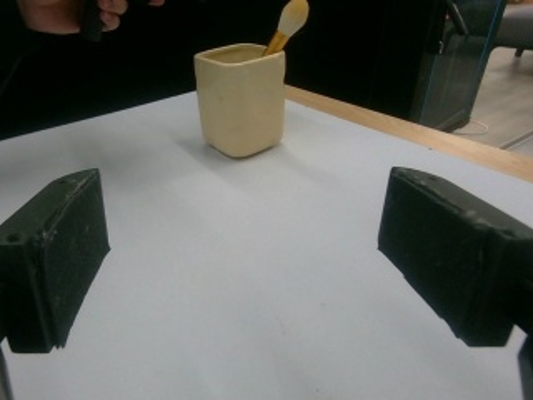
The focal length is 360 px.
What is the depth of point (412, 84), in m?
1.379
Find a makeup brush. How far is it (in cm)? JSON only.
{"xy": [287, 22], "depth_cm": 37.0}
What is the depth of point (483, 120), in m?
2.050
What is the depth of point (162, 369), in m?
0.214
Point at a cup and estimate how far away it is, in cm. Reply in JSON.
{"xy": [239, 75], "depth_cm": 36.8}
